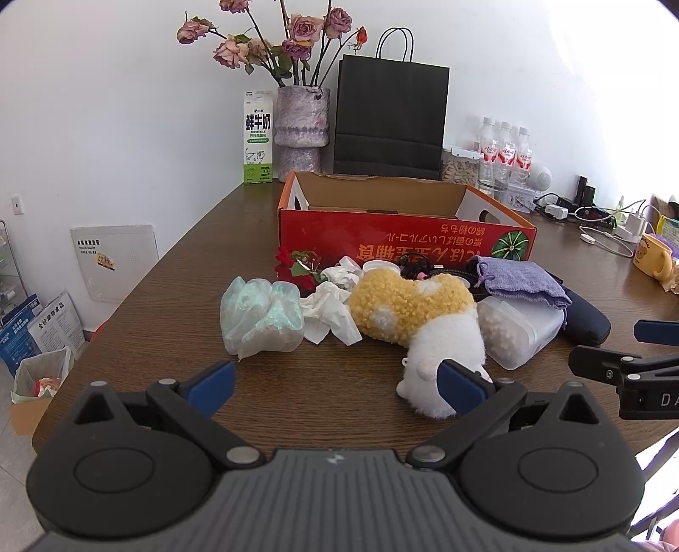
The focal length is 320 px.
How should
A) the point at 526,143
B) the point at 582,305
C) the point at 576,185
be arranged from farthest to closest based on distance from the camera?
the point at 576,185
the point at 526,143
the point at 582,305

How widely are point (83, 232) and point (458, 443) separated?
1290 mm

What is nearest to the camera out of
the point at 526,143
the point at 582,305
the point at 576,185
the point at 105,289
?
the point at 582,305

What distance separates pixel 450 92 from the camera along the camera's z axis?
0.701m

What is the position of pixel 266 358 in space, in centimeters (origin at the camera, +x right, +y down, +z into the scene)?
(-5.5, 5.8, 24.0)

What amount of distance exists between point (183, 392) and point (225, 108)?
2.785ft

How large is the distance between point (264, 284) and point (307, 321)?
0.174 feet

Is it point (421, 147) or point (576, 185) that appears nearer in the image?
point (421, 147)

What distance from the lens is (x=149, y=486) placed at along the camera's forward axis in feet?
0.140

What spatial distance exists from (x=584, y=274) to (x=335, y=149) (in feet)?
1.913

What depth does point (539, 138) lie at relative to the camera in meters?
0.741

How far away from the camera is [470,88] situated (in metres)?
0.689

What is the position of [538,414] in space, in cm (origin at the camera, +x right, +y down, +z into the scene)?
(6.5, 4.2, 8.0)

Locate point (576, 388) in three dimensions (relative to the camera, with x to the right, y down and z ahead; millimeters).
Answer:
(77, 34, 77)

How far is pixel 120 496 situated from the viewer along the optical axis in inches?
1.50

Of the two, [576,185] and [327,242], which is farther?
[576,185]

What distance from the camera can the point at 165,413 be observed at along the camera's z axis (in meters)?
0.073

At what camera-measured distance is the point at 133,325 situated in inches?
10.06

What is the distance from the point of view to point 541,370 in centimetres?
23.4

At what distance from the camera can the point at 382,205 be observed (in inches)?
22.05

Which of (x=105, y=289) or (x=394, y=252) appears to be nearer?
(x=394, y=252)

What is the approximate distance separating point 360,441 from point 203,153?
0.860 metres

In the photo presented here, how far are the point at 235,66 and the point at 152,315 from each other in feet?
1.707
